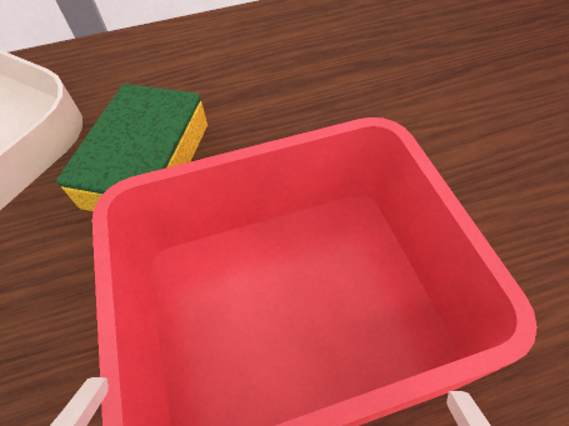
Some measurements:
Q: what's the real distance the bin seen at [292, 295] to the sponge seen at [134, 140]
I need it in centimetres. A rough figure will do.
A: Just about 17 cm.
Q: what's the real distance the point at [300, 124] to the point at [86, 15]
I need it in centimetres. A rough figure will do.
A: Just about 167 cm.
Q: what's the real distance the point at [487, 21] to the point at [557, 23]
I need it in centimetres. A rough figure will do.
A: Just about 7 cm.
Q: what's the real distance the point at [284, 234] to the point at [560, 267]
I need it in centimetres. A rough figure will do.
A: Just about 19 cm.
